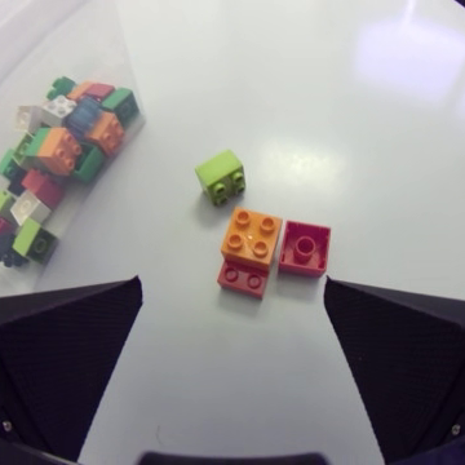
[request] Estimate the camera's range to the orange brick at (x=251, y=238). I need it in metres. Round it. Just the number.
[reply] 0.18
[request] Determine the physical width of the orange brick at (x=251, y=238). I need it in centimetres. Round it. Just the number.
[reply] 3
